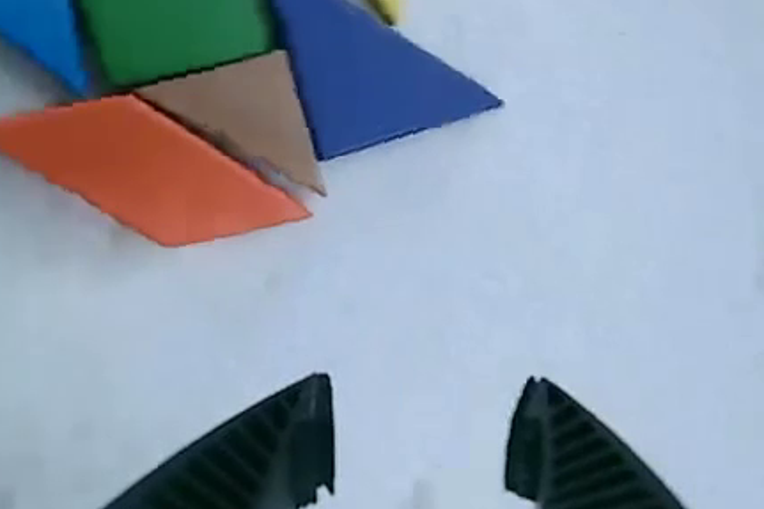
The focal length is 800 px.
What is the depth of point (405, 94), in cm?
18.5
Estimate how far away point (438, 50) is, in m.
0.185
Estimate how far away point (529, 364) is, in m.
0.210
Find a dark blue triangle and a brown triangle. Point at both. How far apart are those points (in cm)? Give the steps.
Dark blue triangle: pixel (369, 87), depth ~ 18.3 cm
Brown triangle: pixel (243, 105), depth ~ 17.4 cm
Difference across the image ~ 2.8 cm
Depth difference = 18.3 - 17.4 = 0.9 cm
Straight-line distance = sqrt(difference across the image**2 + depth difference**2) = sqrt(2.8**2 + 0.9**2) = 2.9 cm
